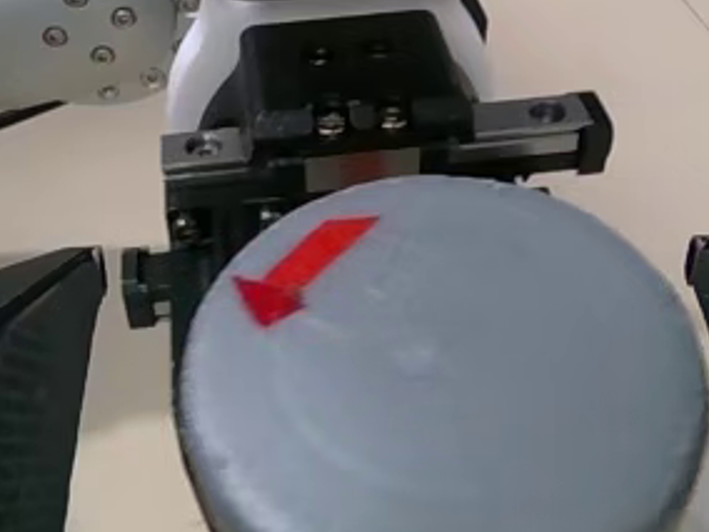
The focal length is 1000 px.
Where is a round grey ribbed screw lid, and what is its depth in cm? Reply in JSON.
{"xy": [448, 453], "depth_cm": 7.4}
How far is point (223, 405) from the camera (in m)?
0.078
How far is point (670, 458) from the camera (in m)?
0.081
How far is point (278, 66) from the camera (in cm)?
16.3
